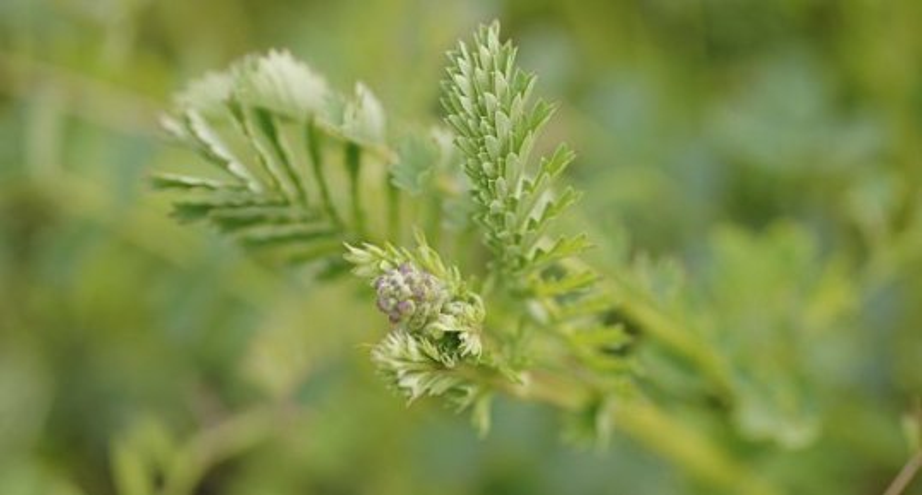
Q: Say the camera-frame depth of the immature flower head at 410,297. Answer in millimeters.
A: 226 millimeters
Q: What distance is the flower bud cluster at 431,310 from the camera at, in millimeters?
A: 228 millimeters
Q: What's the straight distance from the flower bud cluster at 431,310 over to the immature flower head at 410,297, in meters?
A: 0.004 meters
